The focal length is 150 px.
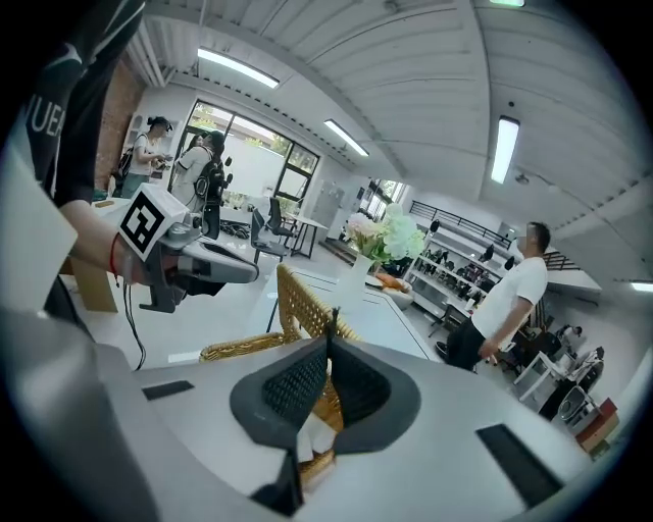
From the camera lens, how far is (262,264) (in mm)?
2426

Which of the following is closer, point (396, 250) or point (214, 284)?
point (214, 284)

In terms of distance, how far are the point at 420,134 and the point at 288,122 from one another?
3056 millimetres

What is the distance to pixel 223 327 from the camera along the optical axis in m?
1.16

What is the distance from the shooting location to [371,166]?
4103mm

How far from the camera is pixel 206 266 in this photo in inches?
6.36

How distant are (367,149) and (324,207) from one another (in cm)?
200.8

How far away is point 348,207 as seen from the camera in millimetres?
5169

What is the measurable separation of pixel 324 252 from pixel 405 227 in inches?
163.64

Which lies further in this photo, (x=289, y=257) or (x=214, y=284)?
(x=289, y=257)

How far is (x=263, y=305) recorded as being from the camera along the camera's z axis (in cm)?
40.1

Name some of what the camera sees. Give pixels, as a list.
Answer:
- raised lid (298, 297)

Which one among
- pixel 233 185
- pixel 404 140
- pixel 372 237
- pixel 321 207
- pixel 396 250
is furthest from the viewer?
pixel 321 207

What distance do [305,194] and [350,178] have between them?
5.214 ft

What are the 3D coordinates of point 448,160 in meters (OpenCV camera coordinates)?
(2.253, -1.920, 2.151)

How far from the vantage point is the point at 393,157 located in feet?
9.95

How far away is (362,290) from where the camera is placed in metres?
0.48

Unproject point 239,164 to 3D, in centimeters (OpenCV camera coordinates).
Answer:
(-226.0, -246.7, 318.3)
